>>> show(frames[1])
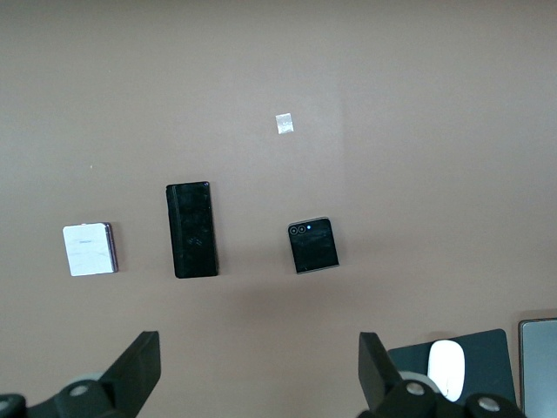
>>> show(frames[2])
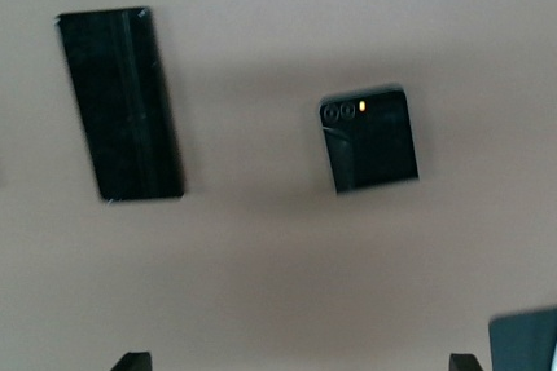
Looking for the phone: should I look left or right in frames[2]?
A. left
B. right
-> B.
